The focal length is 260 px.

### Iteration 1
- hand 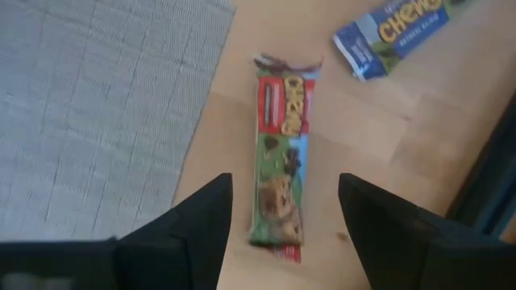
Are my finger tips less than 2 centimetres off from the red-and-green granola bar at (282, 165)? no
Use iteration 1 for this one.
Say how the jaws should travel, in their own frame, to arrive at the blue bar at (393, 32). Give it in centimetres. right 6.0 centimetres, then up 6.3 centimetres, then forward 5.3 centimetres

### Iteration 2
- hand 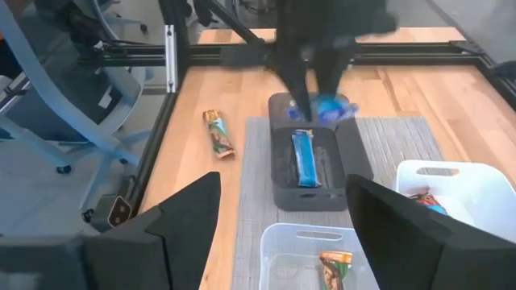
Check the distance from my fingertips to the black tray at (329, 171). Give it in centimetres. roughly 36.3 centimetres

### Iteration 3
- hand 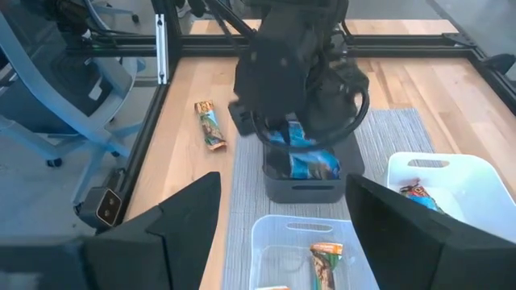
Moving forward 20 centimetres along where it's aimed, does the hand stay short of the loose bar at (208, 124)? yes

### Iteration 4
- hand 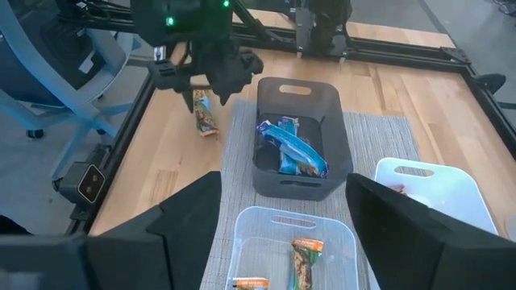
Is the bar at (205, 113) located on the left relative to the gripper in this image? yes
